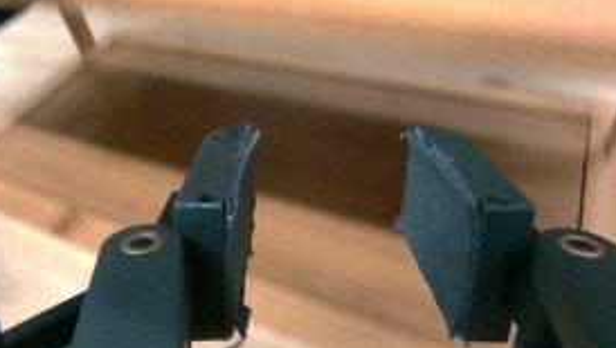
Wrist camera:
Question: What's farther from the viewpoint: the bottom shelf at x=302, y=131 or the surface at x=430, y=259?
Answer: The bottom shelf at x=302, y=131

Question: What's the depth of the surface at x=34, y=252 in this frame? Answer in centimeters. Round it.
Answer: 32 centimeters

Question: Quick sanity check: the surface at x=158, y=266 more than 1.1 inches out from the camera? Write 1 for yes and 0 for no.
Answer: 1

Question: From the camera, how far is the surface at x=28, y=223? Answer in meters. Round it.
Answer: 0.34 meters

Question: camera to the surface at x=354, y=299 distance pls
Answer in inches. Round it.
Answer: 11 inches

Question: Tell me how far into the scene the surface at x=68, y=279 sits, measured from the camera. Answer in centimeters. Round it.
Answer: 31 centimeters

